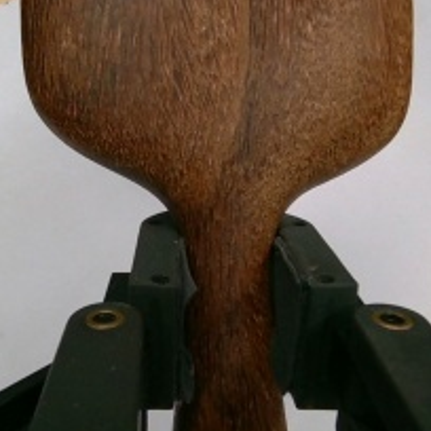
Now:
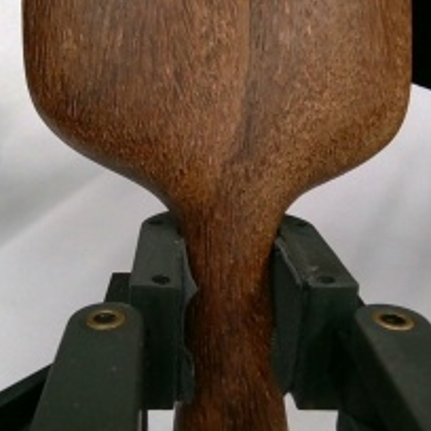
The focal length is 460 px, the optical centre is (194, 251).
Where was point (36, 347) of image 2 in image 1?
hidden
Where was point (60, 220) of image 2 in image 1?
hidden
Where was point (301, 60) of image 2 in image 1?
moved
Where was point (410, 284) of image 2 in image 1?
out of view
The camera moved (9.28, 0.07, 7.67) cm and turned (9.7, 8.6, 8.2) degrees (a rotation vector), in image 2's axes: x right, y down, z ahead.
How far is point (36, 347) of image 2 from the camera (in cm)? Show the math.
Match in image 1: hidden, so can't triangulate
Depth by eye ~ 19.4 cm
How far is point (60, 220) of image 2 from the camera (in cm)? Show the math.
Match in image 1: hidden, so can't triangulate
Depth by eye ~ 24.5 cm
